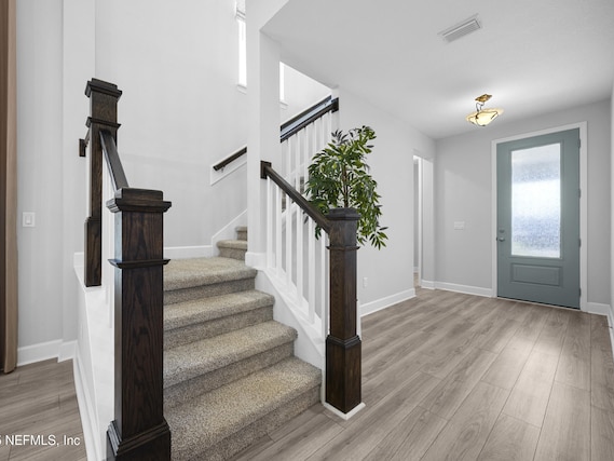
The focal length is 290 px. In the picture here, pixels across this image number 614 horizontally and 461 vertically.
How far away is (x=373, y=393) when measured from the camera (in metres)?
1.84

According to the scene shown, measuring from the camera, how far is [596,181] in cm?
357

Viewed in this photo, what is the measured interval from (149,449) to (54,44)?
9.72 feet

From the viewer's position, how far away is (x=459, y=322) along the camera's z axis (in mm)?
3243

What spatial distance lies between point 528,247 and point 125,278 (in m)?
4.89

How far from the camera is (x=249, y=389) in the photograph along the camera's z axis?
155 centimetres

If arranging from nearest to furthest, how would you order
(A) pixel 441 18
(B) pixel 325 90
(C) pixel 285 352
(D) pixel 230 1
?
(C) pixel 285 352 < (A) pixel 441 18 < (D) pixel 230 1 < (B) pixel 325 90

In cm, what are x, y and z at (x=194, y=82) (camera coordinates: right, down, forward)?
(-122, -160, 313)

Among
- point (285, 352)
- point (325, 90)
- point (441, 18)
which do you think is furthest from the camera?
point (325, 90)

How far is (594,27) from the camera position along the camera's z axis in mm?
2241

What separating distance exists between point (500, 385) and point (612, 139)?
3116 millimetres

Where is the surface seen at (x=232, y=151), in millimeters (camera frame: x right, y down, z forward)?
(-889, -940, 3436)

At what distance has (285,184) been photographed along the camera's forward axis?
6.92 feet

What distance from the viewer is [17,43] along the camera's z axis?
215cm

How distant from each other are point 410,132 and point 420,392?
147 inches

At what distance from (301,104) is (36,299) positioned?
376 cm

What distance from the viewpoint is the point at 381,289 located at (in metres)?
3.83

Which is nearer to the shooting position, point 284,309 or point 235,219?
point 284,309

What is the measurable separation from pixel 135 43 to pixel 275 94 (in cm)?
155

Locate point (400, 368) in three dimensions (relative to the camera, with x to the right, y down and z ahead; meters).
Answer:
(0.71, 1.04, 2.17)

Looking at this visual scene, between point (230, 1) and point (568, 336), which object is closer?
point (568, 336)

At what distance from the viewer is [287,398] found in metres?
1.53
